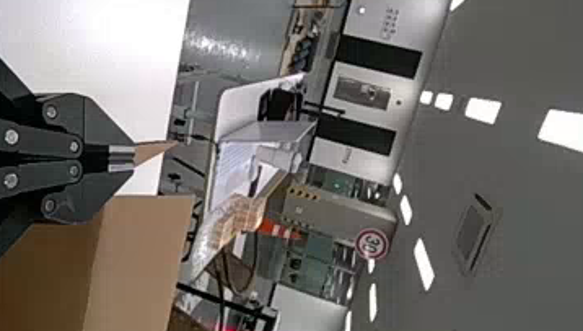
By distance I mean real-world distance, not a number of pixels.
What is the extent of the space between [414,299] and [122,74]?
5764mm

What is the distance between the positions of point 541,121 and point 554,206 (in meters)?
0.927

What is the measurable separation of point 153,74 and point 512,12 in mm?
5546

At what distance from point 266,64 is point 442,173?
3.457 metres

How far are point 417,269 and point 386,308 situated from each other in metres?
1.574

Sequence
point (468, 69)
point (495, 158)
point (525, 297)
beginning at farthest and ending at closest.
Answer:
point (468, 69)
point (495, 158)
point (525, 297)

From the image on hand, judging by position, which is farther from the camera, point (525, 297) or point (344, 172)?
point (344, 172)

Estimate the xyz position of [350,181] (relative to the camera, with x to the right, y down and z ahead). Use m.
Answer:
(1.549, 0.425, 9.373)

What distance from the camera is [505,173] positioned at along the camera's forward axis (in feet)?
12.097

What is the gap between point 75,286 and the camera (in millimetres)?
239

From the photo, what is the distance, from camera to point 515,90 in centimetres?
398.8

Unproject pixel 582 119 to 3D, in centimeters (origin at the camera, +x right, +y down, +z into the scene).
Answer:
(221.1, -35.0, 275.7)

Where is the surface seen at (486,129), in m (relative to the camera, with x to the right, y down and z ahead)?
(2.428, -0.451, 4.488)

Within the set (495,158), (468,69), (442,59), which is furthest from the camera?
(442,59)

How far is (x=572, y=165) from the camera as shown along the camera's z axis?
270.9 cm

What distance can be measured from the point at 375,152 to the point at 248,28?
21.147 ft

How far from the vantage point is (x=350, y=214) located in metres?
7.891

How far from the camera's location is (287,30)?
4187mm

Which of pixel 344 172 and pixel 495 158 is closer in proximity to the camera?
pixel 495 158

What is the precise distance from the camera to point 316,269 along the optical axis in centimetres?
999.6

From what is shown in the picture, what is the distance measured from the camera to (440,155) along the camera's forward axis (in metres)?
6.086

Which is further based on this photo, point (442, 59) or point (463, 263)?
point (442, 59)

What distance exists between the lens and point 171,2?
1.431 feet
